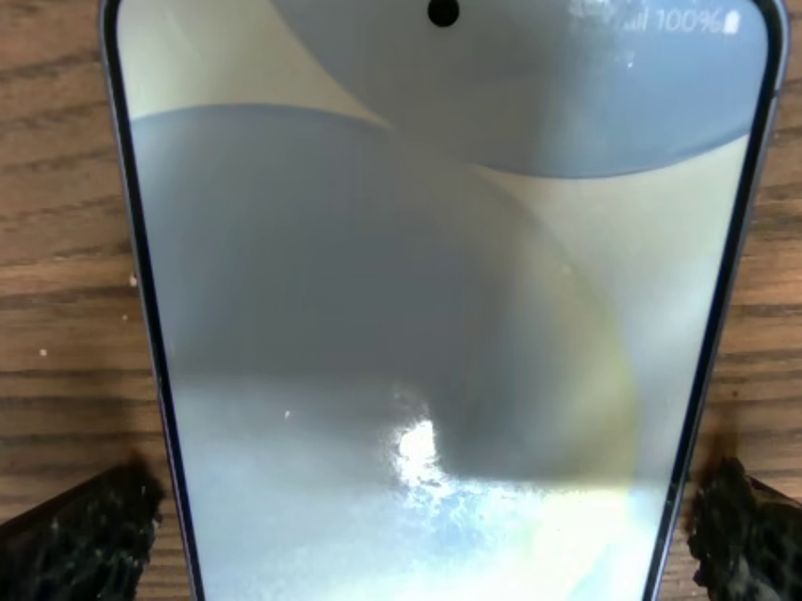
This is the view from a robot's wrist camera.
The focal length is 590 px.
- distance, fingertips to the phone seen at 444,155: 5.7 centimetres
